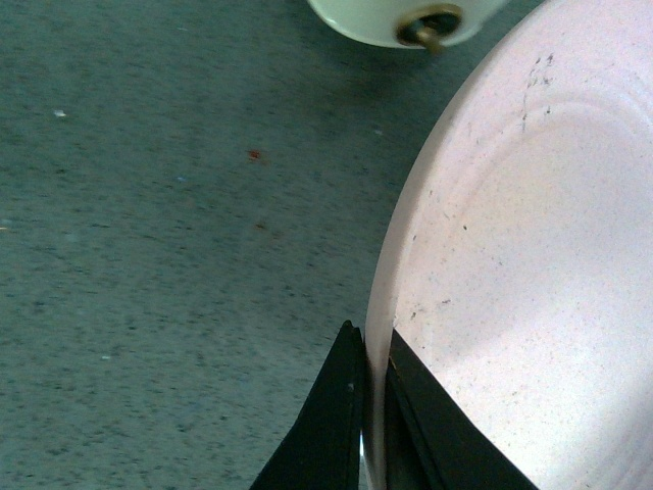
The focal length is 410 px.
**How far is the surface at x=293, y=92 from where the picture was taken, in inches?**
10.2 in

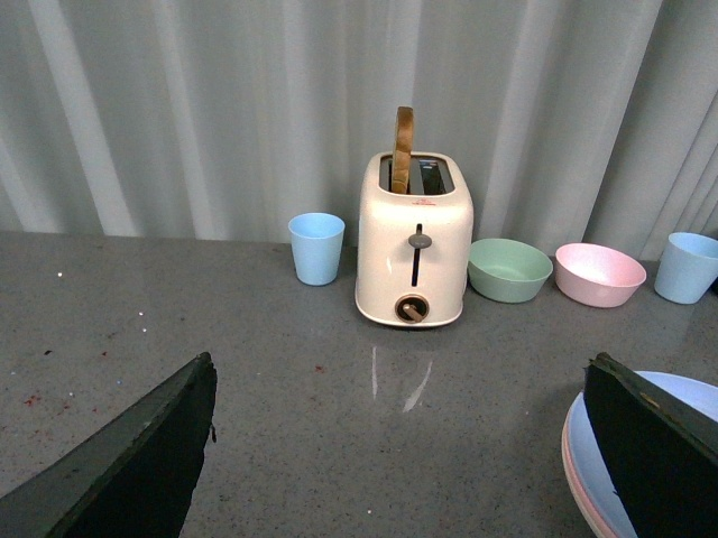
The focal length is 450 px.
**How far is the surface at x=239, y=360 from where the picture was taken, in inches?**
19.9 in

